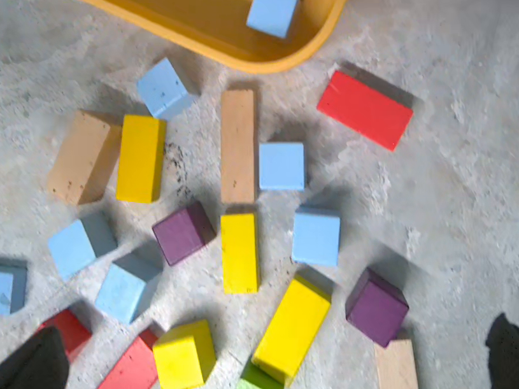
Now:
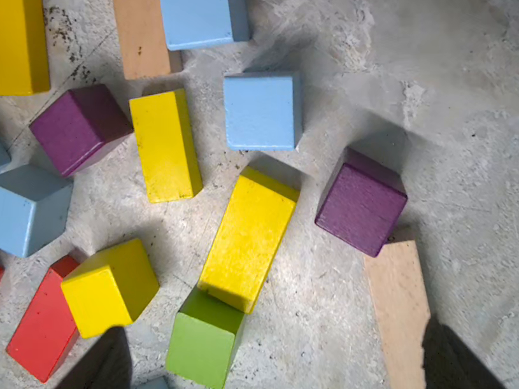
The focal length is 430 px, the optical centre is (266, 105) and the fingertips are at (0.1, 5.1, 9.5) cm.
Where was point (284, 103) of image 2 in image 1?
[333, 234]
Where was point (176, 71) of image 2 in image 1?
[255, 200]
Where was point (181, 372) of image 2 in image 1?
out of view
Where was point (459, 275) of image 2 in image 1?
[440, 372]
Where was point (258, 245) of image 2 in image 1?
[301, 333]
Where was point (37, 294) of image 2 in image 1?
[123, 357]
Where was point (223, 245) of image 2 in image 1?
[275, 330]
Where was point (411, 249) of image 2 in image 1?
[408, 347]
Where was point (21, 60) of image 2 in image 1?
[148, 178]
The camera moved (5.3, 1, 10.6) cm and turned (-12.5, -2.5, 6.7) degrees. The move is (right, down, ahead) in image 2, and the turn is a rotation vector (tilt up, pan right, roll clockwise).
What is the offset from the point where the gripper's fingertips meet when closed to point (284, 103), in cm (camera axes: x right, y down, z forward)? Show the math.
Same point in image 1: (333, 234)
Lens distortion: small
With the camera's turn undone = (333, 234) rotated by (12.5, 2.5, -6.7) degrees = (358, 128)
Shift in x = 358 - 284 = 74 px
Pixels from centre = 358 - 266 = 92 px
Depth = (focal length * move right - pixels from centre * move ahead) / shift = (430 * 5.3 - 92 * 10.6) / 74 = (2279 - 975.2) / 74 = 1303.8 / 74 = 17.6 cm
Right of the camera = (x - centre x) * depth / focal length = (284 - 266) * 17.6 / 430 = 0.7 cm
Down from the camera = (y - centre y) * depth / focal length = (103 - 105) * 17.6 / 430 = -0.1 cm
From the fingertips = (right, down, depth) - fingertips = (0.7, -0.1, 17.6) - (0.1, 5.1, 9.5) = (0.6, -5.2, 8.1) cm
Between the fingers? no
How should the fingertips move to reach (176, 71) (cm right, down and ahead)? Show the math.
Same point in image 1: (255, 200)
Lens distortion: small
With the camera's turn undone = (255, 200) rotated by (12.5, 2.5, -6.7) degrees = (279, 104)
Shift in x = 279 - 176 = 103 px
Pixels from centre = 279 - 266 = 13 px
Depth = (focal length * move right - pixels from centre * move ahead) / shift = (430 * 5.3 - 13 * 10.6) / 103 = (2279 - 137.8) / 103 = 2141.2 / 103 = 20.8 cm
Right of the camera ~ -4.3 cm
Down from the camera ~ -1.5 cm
From the fingertips = (right, down, depth) - fingertips = (-4.3, -1.5, 20.8) - (0.1, 5.1, 9.5) = (-4.4, -6.6, 11.3) cm
Between the fingers? no
